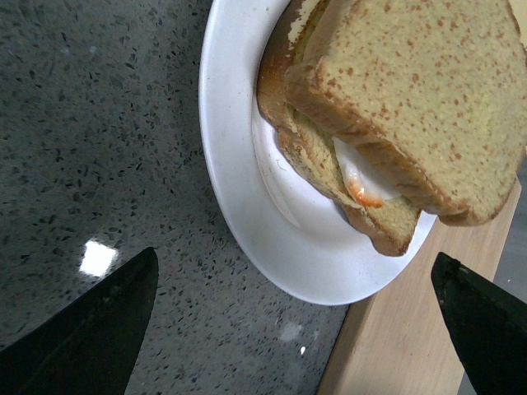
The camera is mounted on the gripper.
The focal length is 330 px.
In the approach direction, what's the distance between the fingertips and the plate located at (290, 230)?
2.0 in

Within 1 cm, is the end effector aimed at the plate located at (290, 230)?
No

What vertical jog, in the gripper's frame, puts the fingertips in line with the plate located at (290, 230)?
Down by 0.9 in

